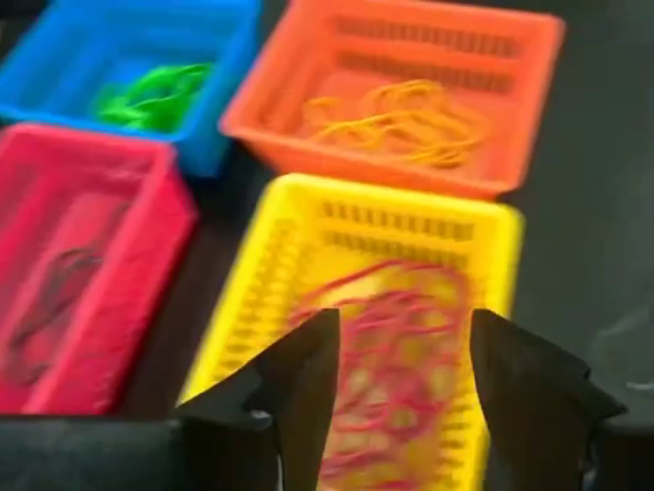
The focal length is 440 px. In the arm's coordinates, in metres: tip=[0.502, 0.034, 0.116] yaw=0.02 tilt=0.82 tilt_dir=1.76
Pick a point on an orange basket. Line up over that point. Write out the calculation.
Orange basket: at (348, 47)
Spot straight below the gripper: (433, 395)
Error right in the picture ≈ -0.042 m
Error up in the picture ≈ 0.219 m
Picture right, in the arm's axes = (cos(yaw), sin(yaw)) = (cos(0.02), sin(0.02)) = (1.000, 0.020)
Picture up, in the arm's axes = (-sin(yaw), cos(yaw)) = (-0.020, 1.000)
Move = error right * picture right + error up * picture up = -0.042 * (1.000, 0.020) + 0.219 * (-0.020, 1.000) = (-0.046, 0.218) m
Goal = tip + move = (0.502, 0.034) + (-0.046, 0.218) = (0.456, 0.252) m
Length of the move = sqrt((-0.046)^2 + 0.218^2) = 0.223 m
Lined up already (within 0.02 m)? 0.223 >= 0.02, so no
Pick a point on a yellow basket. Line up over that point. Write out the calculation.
Yellow basket: at (333, 225)
Spot straight below the gripper: (433, 395)
Error right in the picture ≈ -0.047 m
Error up in the picture ≈ 0.085 m
Picture right, in the arm's axes = (cos(yaw), sin(yaw)) = (cos(0.02), sin(0.02)) = (1.000, 0.020)
Picture up, in the arm's axes = (-sin(yaw), cos(yaw)) = (-0.020, 1.000)
Move = error right * picture right + error up * picture up = -0.047 * (1.000, 0.020) + 0.085 * (-0.020, 1.000) = (-0.049, 0.084) m
Goal = tip + move = (0.502, 0.034) + (-0.049, 0.084) = (0.453, 0.118) m
Length of the move = sqrt((-0.049)^2 + 0.084^2) = 0.097 m
Lined up already (within 0.02 m)? 0.097 >= 0.02, so no
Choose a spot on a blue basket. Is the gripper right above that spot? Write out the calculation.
Blue basket: at (97, 41)
Spot straight below the gripper: (433, 395)
Error right in the picture ≈ -0.234 m
Error up in the picture ≈ 0.255 m
Picture right, in the arm's axes = (cos(yaw), sin(yaw)) = (cos(0.02), sin(0.02)) = (1.000, 0.020)
Picture up, in the arm's axes = (-sin(yaw), cos(yaw)) = (-0.020, 1.000)
Move = error right * picture right + error up * picture up = -0.234 * (1.000, 0.020) + 0.255 * (-0.020, 1.000) = (-0.239, 0.250) m
Goal = tip + move = (0.502, 0.034) + (-0.239, 0.250) = (0.263, 0.284) m
Length of the move = sqrt((-0.239)^2 + 0.250^2) = 0.346 m
Lined up (within 0.02 m)? 0.346 >= 0.02, so no
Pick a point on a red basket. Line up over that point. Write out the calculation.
Red basket: at (60, 231)
Spot straight below the gripper: (433, 395)
Error right in the picture ≈ -0.235 m
Error up in the picture ≈ 0.106 m
Picture right, in the arm's axes = (cos(yaw), sin(yaw)) = (cos(0.02), sin(0.02)) = (1.000, 0.020)
Picture up, in the arm's axes = (-sin(yaw), cos(yaw)) = (-0.020, 1.000)
Move = error right * picture right + error up * picture up = -0.235 * (1.000, 0.020) + 0.106 * (-0.020, 1.000) = (-0.237, 0.101) m
Goal = tip + move = (0.502, 0.034) + (-0.237, 0.101) = (0.265, 0.135) m
Length of the move = sqrt((-0.237)^2 + 0.101^2) = 0.258 m
Lined up already (within 0.02 m)? 0.258 >= 0.02, so no
